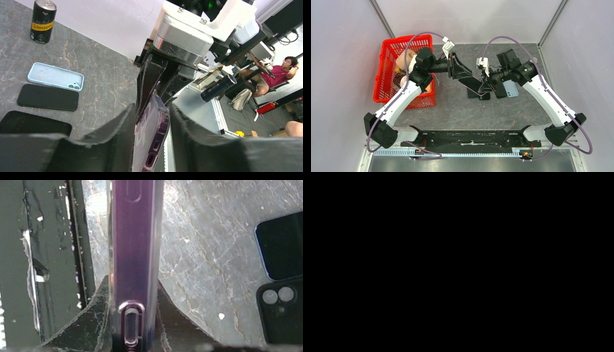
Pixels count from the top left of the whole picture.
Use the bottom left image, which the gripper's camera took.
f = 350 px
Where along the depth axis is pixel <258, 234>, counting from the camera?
I'd estimate 40.6 centimetres.

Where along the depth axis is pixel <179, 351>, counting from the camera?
I'd estimate 7.6 centimetres.

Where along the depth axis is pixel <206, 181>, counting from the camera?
I'd estimate 42.3 centimetres.

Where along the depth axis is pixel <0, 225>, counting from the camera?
I'd estimate 47.0 centimetres.

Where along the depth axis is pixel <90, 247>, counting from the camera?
I'd estimate 45.0 centimetres.

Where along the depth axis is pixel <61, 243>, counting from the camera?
I'd estimate 45.5 centimetres.

